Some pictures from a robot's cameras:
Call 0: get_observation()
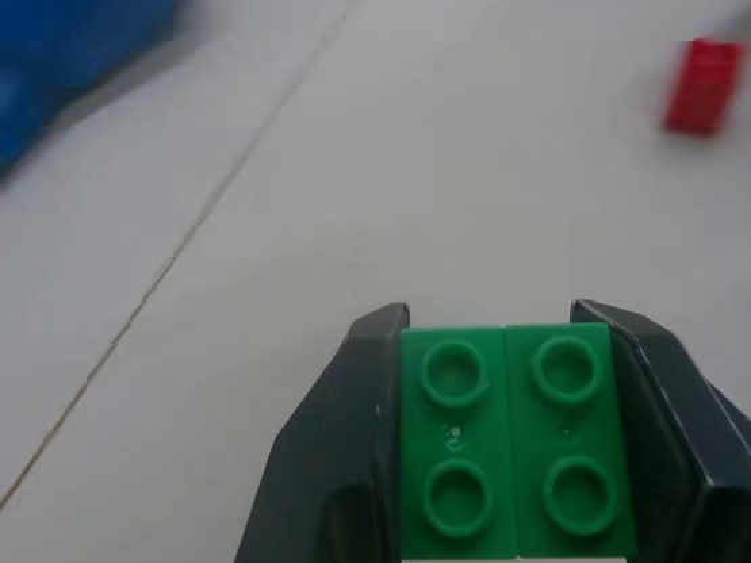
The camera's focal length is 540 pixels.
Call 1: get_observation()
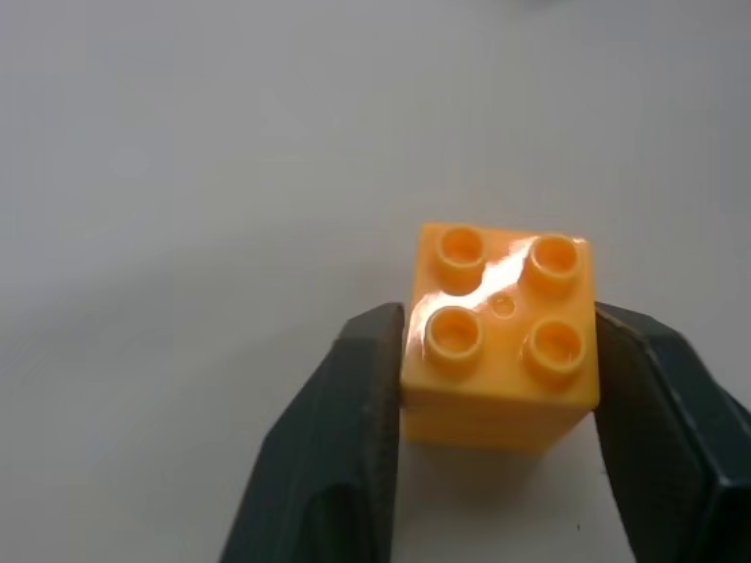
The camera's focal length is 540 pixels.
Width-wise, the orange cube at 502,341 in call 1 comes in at 3.1 centimetres.
